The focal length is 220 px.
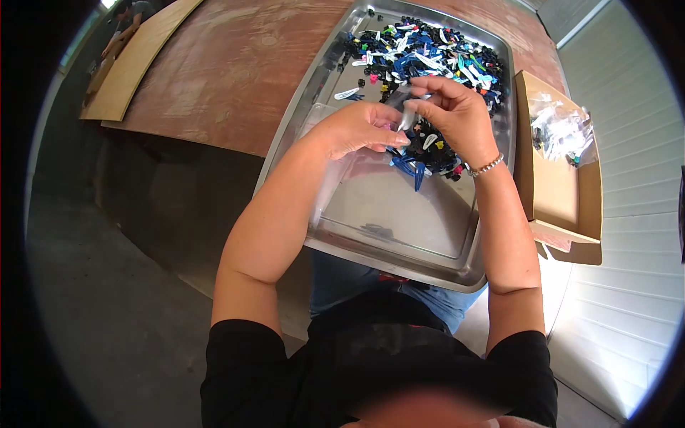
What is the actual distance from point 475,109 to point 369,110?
0.440ft

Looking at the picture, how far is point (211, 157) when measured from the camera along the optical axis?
1.052m

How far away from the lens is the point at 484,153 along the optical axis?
212mm

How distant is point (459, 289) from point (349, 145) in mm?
256

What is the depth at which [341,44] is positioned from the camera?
0.357 meters

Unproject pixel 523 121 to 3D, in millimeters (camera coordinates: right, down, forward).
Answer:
(297, -171, 292)

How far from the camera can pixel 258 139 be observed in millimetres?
356

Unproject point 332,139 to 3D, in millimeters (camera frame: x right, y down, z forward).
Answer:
(-35, -90, 250)

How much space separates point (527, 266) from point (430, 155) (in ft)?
0.748

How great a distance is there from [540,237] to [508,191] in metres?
0.251

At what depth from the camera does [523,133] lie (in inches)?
11.69

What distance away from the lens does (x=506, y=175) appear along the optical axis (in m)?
0.218

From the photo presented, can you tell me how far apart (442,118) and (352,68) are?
257 mm

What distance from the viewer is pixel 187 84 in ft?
1.212

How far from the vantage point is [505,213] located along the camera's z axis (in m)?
0.224

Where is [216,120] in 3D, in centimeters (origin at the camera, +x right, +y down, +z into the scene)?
(-30.7, -20.0, 35.9)

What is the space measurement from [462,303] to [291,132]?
0.522 meters

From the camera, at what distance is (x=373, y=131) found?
0.854ft
